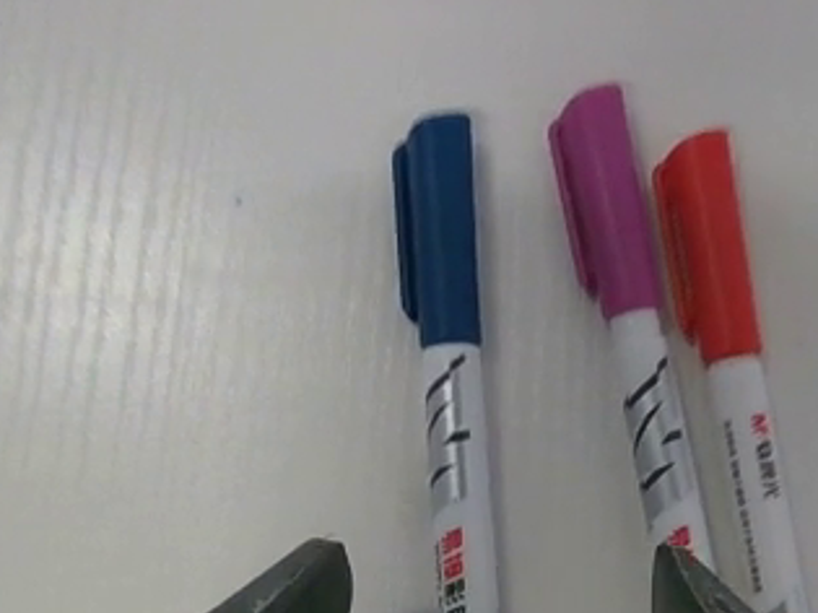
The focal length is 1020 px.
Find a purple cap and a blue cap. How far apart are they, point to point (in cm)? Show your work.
Purple cap: at (608, 222), depth ≈ 17.9 cm
Blue cap: at (434, 157), depth ≈ 17.7 cm
Gap across the image ≈ 3.2 cm
Depth gap = 17.9 - 17.7 = 0.2 cm
Straight-line distance = √(gap across the image² + depth gap²) = √(3.2² + 0.2²) = 3.2 cm
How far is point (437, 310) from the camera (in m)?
0.176
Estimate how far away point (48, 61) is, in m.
0.182
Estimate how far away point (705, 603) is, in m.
0.115
